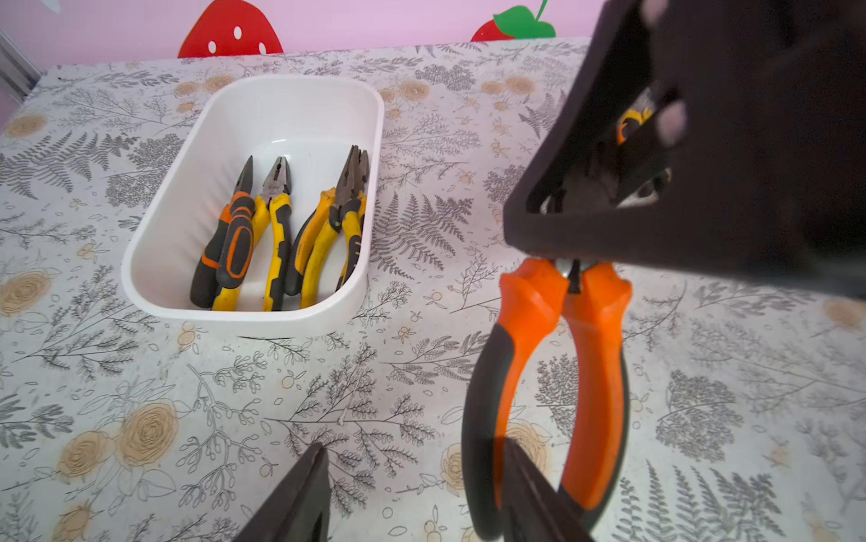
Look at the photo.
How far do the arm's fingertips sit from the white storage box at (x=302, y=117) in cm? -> 33.0
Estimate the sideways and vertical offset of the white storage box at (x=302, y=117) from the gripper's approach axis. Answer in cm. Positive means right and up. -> -12.6, 8.7
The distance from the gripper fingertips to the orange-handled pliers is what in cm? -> 6.6
